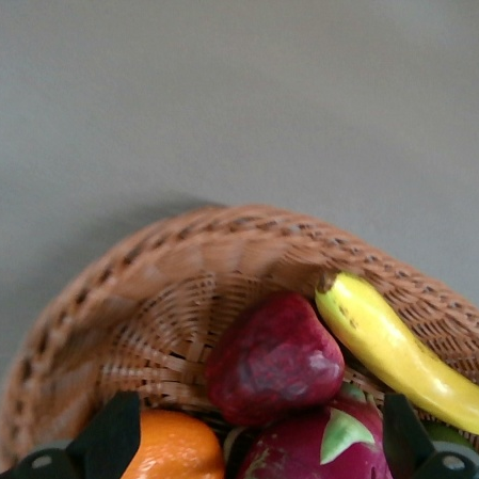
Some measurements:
Q: Which horizontal direction in the camera image points from the yellow banana toward the pink dragon fruit at (316, 459): right or left?
A: left
Q: A cursor meant for the yellow banana was placed on the dark red apple by mistake. Which direction, as seen in this photo, corrects it: left or right?
A: right
